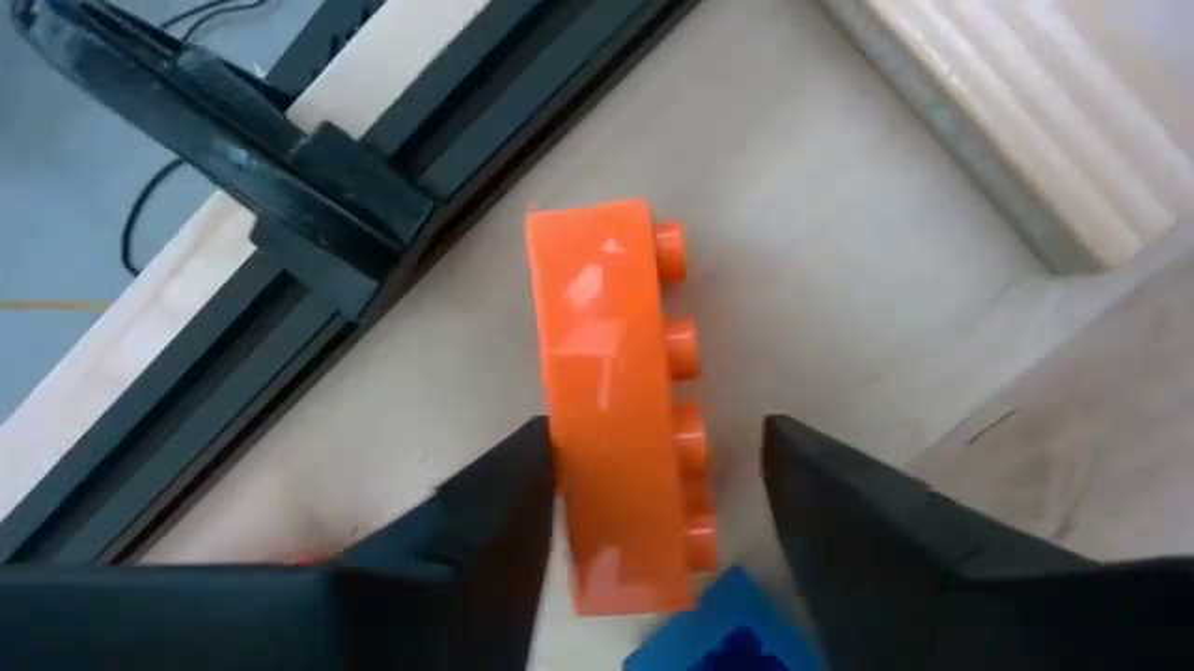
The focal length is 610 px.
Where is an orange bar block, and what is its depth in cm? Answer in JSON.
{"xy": [607, 403], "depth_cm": 9.4}
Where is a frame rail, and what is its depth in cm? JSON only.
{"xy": [209, 356], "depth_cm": 11.8}
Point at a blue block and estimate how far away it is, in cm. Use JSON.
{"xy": [719, 630], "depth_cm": 11.9}
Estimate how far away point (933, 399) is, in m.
0.118
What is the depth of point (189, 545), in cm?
14.2
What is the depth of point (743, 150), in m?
0.119
